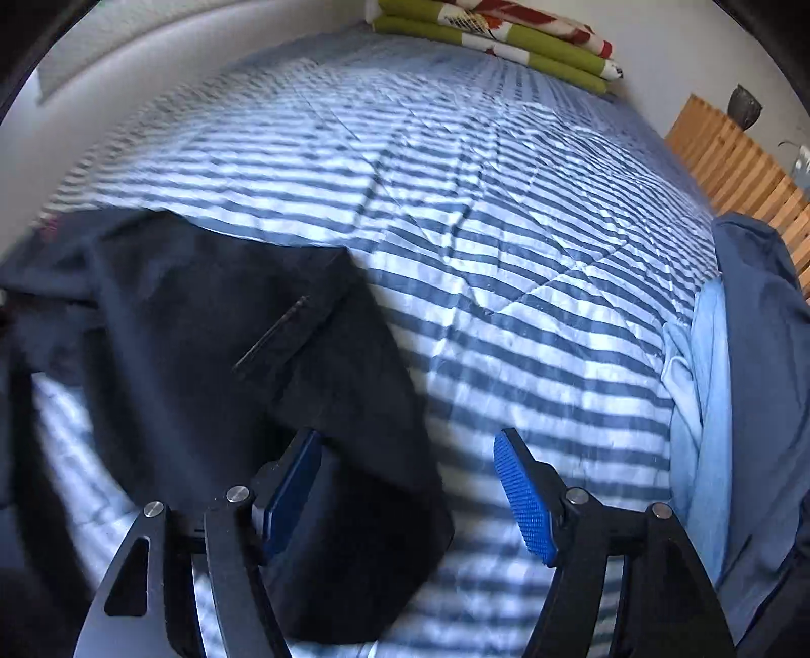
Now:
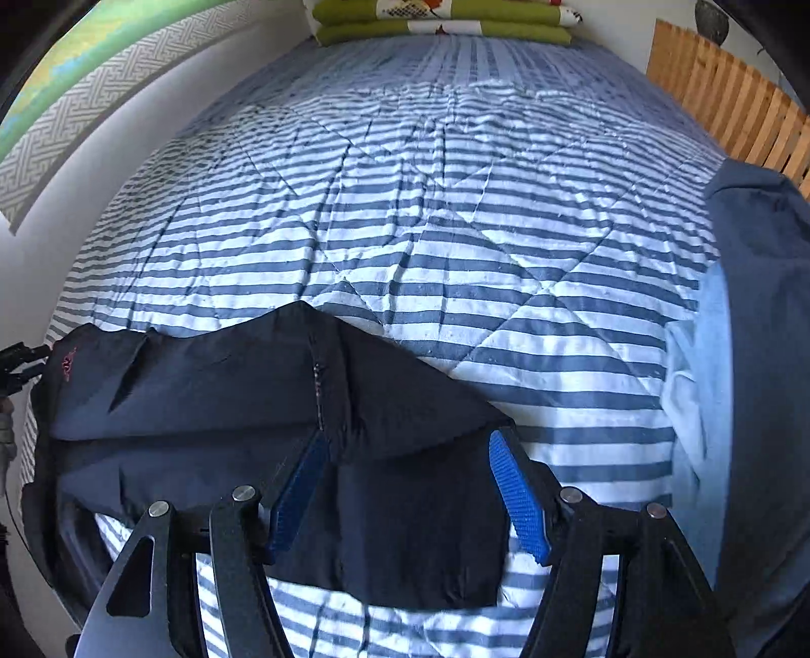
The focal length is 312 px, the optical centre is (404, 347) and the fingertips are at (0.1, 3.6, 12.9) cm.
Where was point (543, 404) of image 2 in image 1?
[576, 355]
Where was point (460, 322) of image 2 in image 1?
[513, 271]
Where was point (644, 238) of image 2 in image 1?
[650, 257]
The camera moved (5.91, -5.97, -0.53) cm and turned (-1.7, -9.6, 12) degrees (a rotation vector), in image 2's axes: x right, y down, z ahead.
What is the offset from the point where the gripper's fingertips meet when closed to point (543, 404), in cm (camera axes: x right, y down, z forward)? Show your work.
Match in image 1: (576, 355)
Lens distortion: too large to triangulate
Depth ≈ 16.3 cm
Right of the camera ≈ 7.9 cm
Down from the camera ≈ 3.2 cm
From the fingertips = (right, down, depth) − fingertips = (7.9, 3.2, 16.3) − (0.1, 3.6, 12.9) = (7.8, -0.4, 3.4) cm
Would closing now pinch that exact spot? no
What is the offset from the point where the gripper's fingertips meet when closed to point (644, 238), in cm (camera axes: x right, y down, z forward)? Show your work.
Match in image 1: (650, 257)
Lens distortion: too large to triangulate
Depth ≈ 19.4 cm
Right of the camera ≈ 20.2 cm
Down from the camera ≈ -9.2 cm
From the fingertips = (right, down, depth) − fingertips = (20.2, -9.2, 19.4) − (0.1, 3.6, 12.9) = (20.1, -12.8, 6.5) cm
Would closing now pinch that exact spot? no
